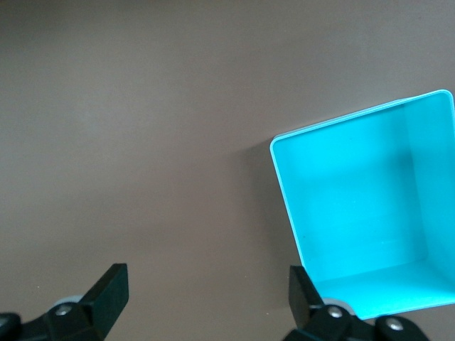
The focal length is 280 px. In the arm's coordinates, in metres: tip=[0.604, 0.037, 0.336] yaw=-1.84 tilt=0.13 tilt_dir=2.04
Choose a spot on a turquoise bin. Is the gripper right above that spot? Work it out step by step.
Turquoise bin: at (367, 175)
Spot straight below the gripper: (239, 166)
Gap right in the image ~ 0.222 m
Gap up in the image ~ -0.016 m
Image right, in the arm's axes = (cos(yaw), sin(yaw)) = (cos(-1.84), sin(-1.84)) = (-0.266, -0.964)
Image up, in the arm's axes = (-sin(yaw), cos(yaw)) = (0.964, -0.266)
Move = gap right * image right + gap up * image up = 0.222 * (-0.266, -0.964) + (-0.016) * (0.964, -0.266) = (-0.074, -0.210) m
Goal = tip + move = (0.604, 0.037) + (-0.074, -0.210) = (0.530, -0.173) m
Distance to move = sqrt((-0.074)**2 + (-0.210)**2) = 0.223 m
Lined up (within 0.02 m)? 0.223 >= 0.02, so no
